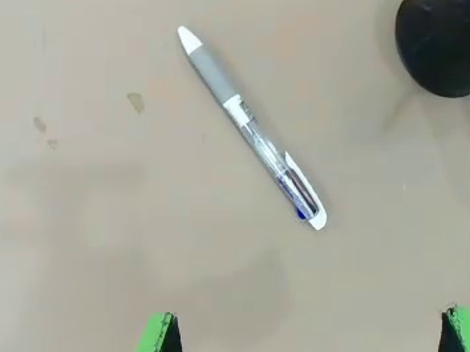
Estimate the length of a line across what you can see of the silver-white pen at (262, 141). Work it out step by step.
Physical size: about 14.4 cm
Edge pixels: (182, 27), (323, 226)
Size in pixels = sqrt((323 - 182)^2 + (226 - 27)^2) = 244 px
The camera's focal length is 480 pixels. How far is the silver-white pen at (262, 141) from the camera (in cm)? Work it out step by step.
Depth = focal length * physical size / size in pixels = 480 * 14.4 / 244 = 28.3 cm
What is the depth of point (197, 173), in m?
0.274
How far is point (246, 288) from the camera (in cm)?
28.4
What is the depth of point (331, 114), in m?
0.292
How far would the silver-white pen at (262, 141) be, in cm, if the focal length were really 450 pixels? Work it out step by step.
Depth = focal length * physical size / size in pixels = 450 * 14.4 / 244 = 26.6 cm
